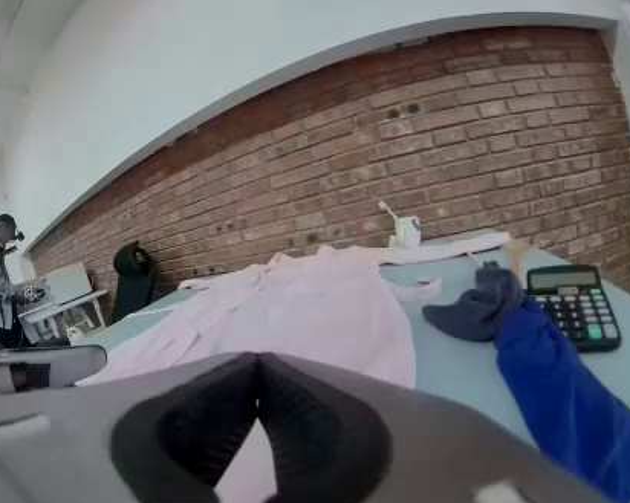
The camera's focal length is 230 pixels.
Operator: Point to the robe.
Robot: <320, 300>
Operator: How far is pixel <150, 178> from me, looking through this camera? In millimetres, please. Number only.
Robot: 970
